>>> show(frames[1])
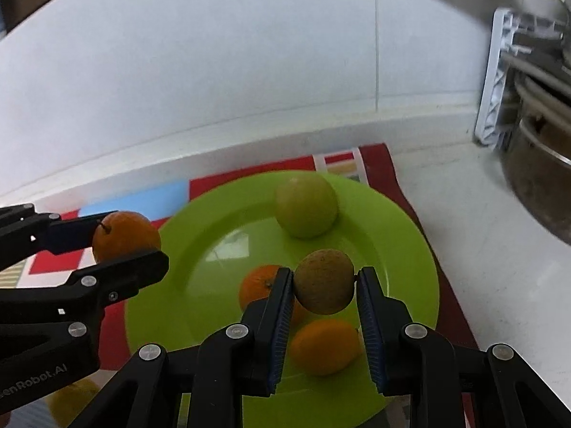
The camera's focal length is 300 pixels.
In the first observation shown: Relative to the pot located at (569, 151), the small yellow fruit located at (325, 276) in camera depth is closer.
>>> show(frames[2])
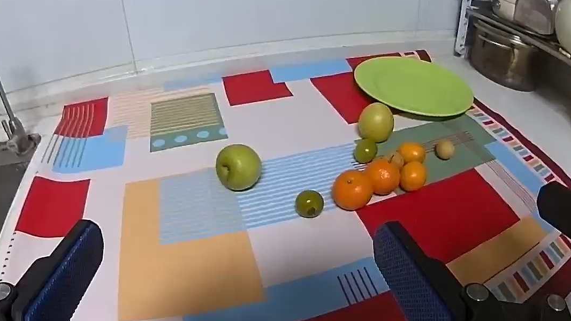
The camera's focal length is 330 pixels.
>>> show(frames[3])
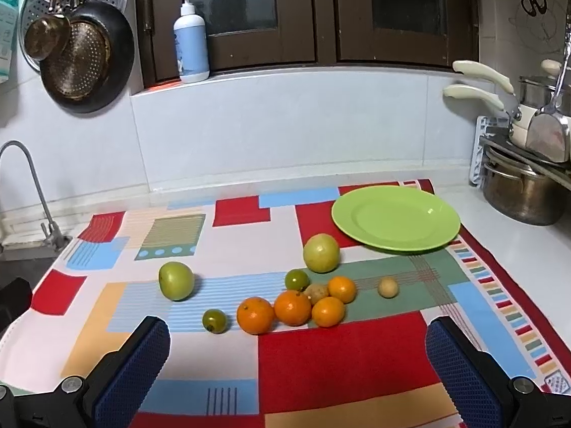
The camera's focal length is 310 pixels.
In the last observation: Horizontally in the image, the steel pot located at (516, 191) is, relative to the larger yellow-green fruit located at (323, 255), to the right.
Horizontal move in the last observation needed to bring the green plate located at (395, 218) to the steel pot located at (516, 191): right.
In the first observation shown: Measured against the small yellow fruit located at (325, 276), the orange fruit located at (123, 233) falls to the left in the image.
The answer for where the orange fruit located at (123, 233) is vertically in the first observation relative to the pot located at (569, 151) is down.
